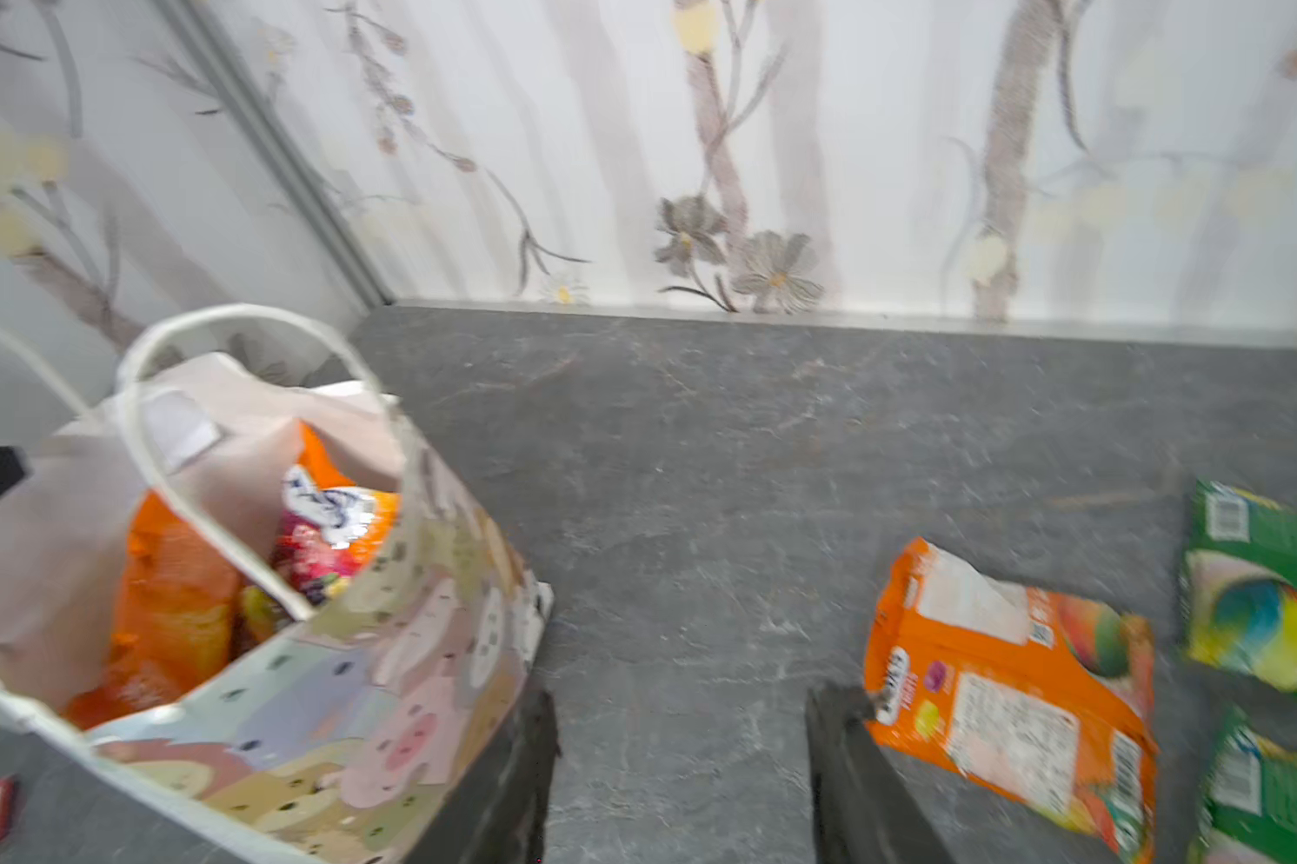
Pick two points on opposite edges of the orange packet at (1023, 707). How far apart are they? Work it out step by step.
Real span ≈ 11.7 cm
Opposite edges: (994, 790), (1064, 594)
Apparent span = √((1064 − 994)² + (790 − 594)²) = 208 px
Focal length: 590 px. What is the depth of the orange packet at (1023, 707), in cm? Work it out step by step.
Depth = focal length × real span ÷ apparent span = 590 × 11.7 ÷ 208 = 33.2 cm
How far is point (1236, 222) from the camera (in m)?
0.484
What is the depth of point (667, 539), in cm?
49.2
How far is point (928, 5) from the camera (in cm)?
45.4
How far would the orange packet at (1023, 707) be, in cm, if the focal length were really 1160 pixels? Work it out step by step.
Depth = focal length × real span ÷ apparent span = 1160 × 11.7 ÷ 208 = 65.2 cm
